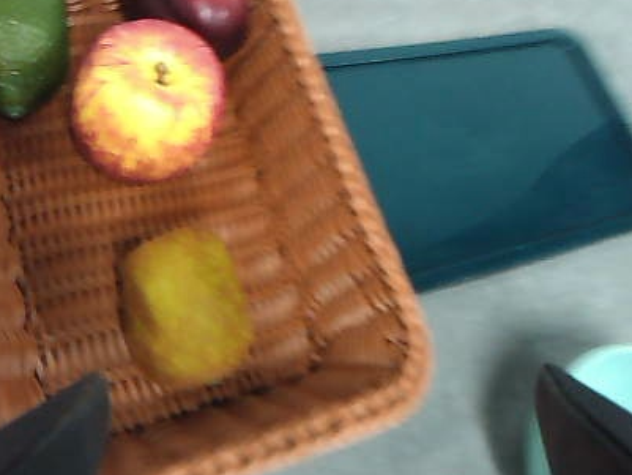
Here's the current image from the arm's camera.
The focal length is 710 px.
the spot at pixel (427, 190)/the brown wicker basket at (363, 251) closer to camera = The brown wicker basket at (363, 251)
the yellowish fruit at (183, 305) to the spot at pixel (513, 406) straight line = 20.5 centimeters
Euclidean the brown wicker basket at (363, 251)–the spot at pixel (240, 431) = 10.2 centimeters
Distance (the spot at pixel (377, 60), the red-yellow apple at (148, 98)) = 19.9 centimeters
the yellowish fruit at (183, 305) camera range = 30.2 centimeters
